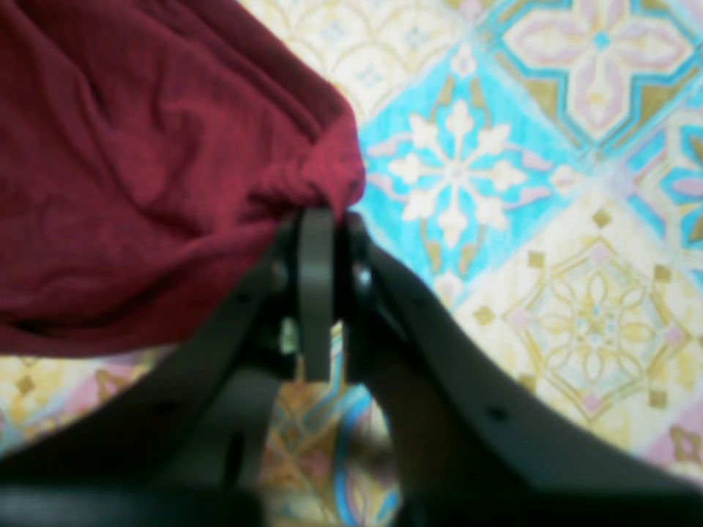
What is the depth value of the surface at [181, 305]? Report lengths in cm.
~15.3 centimeters
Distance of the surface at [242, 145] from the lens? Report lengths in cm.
~15.9 centimeters
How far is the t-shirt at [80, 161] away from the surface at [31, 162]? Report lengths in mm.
~21 millimeters
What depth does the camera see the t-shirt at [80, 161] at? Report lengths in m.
~0.160 meters
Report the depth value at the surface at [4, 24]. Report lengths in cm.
~15.4 centimeters
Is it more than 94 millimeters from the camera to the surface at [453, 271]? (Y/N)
Y
